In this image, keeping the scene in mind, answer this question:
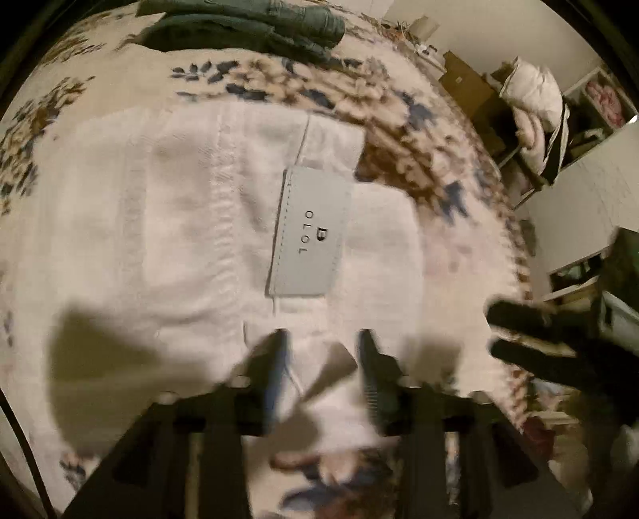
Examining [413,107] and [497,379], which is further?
[413,107]

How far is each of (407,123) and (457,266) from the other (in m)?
0.261

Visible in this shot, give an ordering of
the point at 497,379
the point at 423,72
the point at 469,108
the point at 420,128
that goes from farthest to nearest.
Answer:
the point at 469,108
the point at 423,72
the point at 420,128
the point at 497,379

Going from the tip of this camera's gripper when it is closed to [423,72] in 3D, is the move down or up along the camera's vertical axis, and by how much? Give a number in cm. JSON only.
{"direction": "up", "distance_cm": 72.9}

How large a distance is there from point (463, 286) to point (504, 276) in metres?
0.136

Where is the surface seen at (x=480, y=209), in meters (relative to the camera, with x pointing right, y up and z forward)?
(0.278, 0.107, 0.350)

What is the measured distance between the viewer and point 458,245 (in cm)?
29.4

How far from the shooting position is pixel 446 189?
322mm

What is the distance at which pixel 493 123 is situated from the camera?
128.7cm

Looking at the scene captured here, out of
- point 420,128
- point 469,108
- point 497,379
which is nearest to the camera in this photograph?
point 497,379

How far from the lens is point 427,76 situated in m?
0.570

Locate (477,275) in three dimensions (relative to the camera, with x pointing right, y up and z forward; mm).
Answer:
(221, -7, 294)

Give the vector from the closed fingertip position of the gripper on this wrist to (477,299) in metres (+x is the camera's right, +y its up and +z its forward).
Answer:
(0.215, -0.005, 0.151)

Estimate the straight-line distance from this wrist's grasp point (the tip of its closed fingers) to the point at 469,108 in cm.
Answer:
200.9

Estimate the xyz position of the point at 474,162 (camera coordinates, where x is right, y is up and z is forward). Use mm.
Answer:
(334, 235, 414)

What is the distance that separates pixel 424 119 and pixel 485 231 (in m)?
0.253

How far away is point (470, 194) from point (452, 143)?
13.9cm

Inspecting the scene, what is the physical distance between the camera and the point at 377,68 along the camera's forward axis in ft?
1.407

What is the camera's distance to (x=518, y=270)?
0.355 meters

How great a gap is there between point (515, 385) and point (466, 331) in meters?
0.196

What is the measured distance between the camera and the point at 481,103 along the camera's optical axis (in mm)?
1162

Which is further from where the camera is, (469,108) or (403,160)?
(469,108)

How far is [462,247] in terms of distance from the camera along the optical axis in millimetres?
297

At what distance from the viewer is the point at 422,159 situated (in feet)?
1.053

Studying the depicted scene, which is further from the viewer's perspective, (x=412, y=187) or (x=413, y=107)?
(x=413, y=107)

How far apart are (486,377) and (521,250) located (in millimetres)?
299
